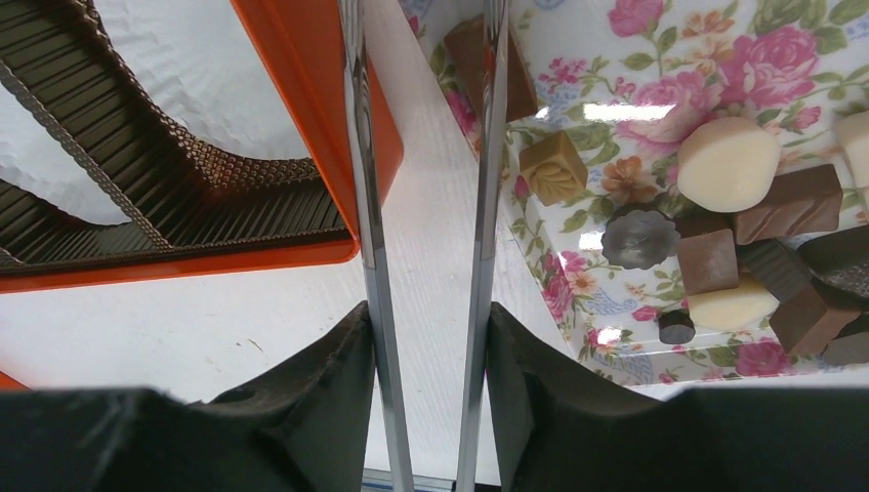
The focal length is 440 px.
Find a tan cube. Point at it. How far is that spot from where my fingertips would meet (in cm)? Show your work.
Where the fingertips would meet: pixel (431, 303), depth ≈ 14.9 cm
Tan cube: pixel (553, 169), depth ≈ 16.7 cm
Ahead = object depth − fingertip depth = 16.7 − 14.9 = 1.8 cm
Right of the fingertips ≈ 4.6 cm
Down from the fingertips ≈ -4.8 cm
Straight-line distance = √(ahead² + right² + down²) = √(1.8² + 4.6² + (-4.8)²) = 6.9 cm
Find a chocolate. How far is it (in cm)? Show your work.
Pixel: (800, 204)
Opposite edges: (782, 175), (791, 236)
Apparent size = √((791 − 782)² + (236 − 175)²) = 62 px
Real size ≈ 2.3 cm
Depth = focal length × real size ÷ apparent size = 440 × 2.3 ÷ 62 = 16.3 cm
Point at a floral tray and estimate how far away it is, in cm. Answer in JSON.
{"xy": [647, 66], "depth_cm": 15.0}
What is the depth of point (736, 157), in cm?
14.7
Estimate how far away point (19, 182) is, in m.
0.229
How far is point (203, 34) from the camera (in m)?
0.169
